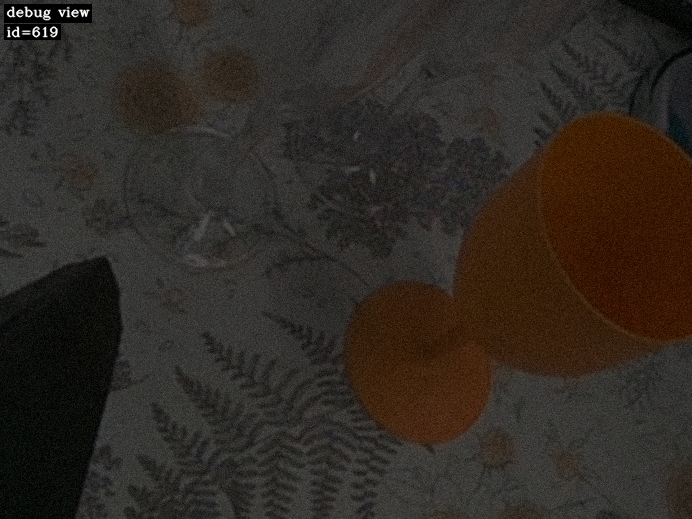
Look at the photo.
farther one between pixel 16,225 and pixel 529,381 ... pixel 529,381
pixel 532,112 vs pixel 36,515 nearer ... pixel 36,515
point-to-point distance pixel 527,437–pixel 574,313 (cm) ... 18.0
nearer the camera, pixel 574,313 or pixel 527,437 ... pixel 574,313
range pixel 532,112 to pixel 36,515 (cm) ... 49.2
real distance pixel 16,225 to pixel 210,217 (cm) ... 8.1
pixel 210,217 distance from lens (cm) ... 48.3
